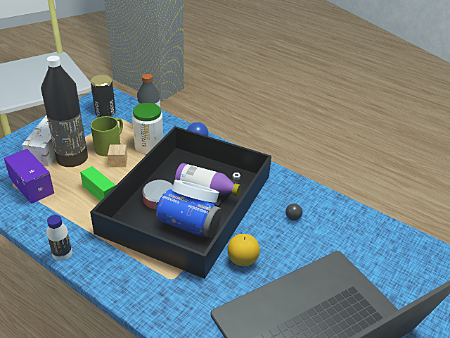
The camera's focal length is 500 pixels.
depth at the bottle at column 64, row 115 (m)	1.31
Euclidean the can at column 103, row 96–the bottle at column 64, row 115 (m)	0.27
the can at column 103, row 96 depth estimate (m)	1.56
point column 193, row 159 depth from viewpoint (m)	1.46
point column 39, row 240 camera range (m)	1.20
